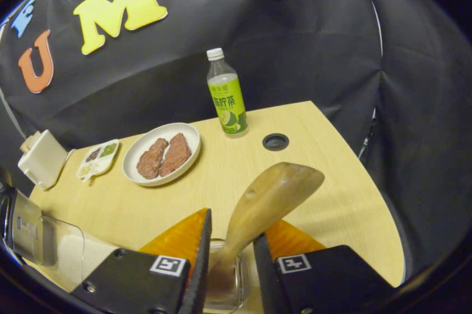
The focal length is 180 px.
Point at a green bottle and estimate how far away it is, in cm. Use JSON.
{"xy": [222, 79], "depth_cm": 32.7}
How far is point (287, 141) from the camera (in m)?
0.355
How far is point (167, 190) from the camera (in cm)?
33.3
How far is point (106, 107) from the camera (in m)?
0.587
